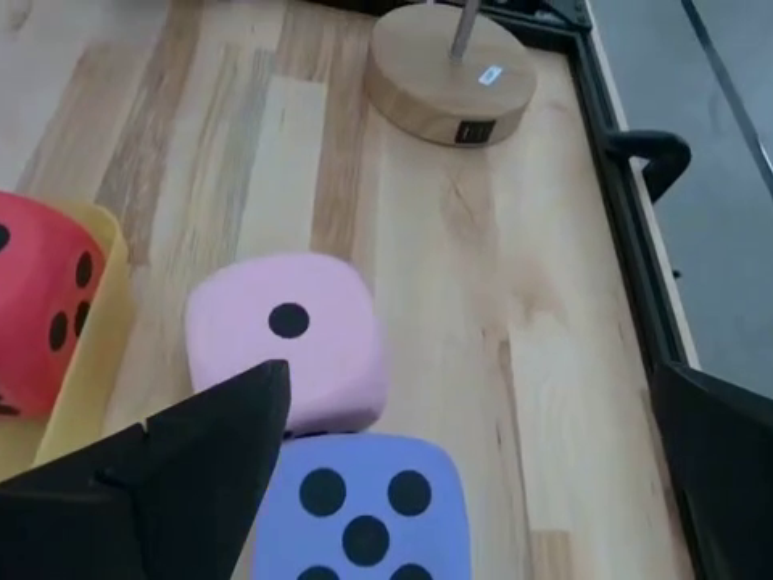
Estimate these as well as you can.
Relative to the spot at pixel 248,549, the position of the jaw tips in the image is higher.
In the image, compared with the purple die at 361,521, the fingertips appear higher.
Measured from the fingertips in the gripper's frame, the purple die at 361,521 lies 3 cm left, 9 cm down and 5 cm forward.
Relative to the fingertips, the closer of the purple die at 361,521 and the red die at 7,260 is the purple die.
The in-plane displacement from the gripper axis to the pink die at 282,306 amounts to 7 cm left and 3 cm down.
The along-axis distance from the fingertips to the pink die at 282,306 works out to 11 cm.
